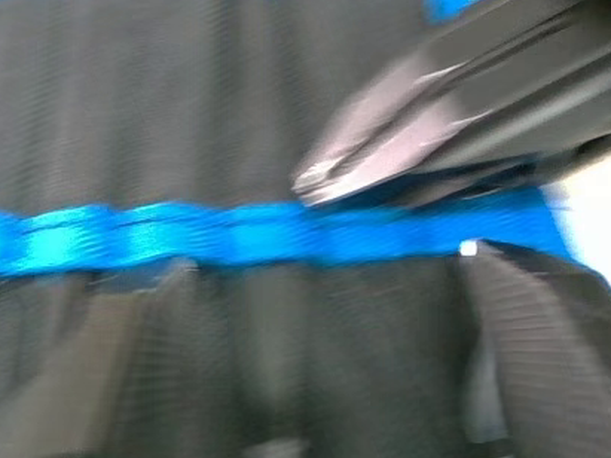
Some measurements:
Operator: How much farther into the scene does point 183,97 lie than point 595,131? Use a full sentence.
Robot: Depth-wise, point 183,97 exceeds point 595,131 by 3.5 centimetres.
Operator: Tell me which of point 593,452 and point 262,320 is more distant from the lens. Use a full sentence.
Robot: Of the pair point 593,452 and point 262,320, the one farther out is point 262,320.
Operator: How much is the distance from point 593,452 to point 183,133? Use a full sentence.
Robot: Between point 593,452 and point 183,133, the distance is 9.8 centimetres.
Operator: Distance of point 361,171 from the lens? Use a full sentence.
Robot: Along the camera's viewing axis, point 361,171 is 11.9 centimetres out.
Operator: depth from camera for point 183,133
Use a full sentence.
Robot: The estimated depth of point 183,133 from the camera is 13.0 centimetres.
Operator: Is point 529,214 nearer than 6 centimetres to the camera or not? Write 1 for yes and 0 for no.
Robot: 0
Operator: Determine the distance from point 529,214 to point 183,97. Use a full sentence.
Robot: The straight-line distance between point 529,214 and point 183,97 is 8.1 centimetres.
Operator: distance point 595,131 and point 262,320
Use a full sentence.
Robot: Measured point to point, point 595,131 and point 262,320 are 6.6 centimetres apart.
